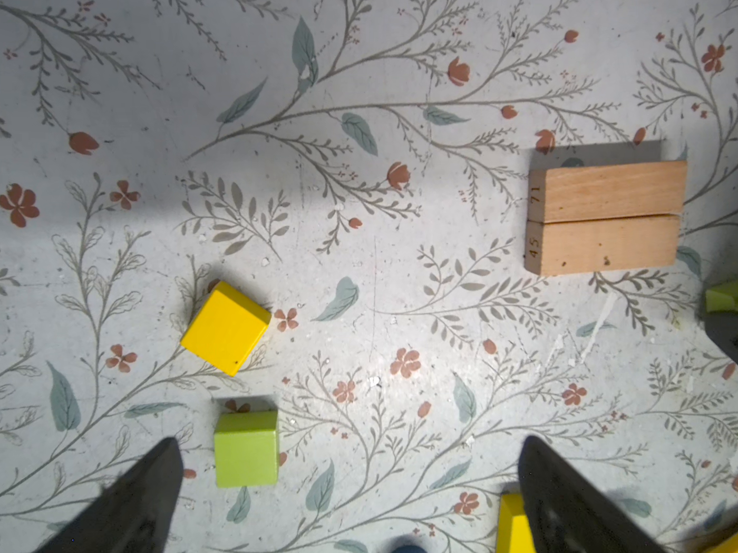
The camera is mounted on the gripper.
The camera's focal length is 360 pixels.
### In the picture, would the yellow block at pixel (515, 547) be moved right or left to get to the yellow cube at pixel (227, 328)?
left

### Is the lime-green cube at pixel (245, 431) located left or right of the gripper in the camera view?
left

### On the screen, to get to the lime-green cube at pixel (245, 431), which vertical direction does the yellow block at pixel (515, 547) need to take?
up

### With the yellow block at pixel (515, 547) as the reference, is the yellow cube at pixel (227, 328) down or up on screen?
up

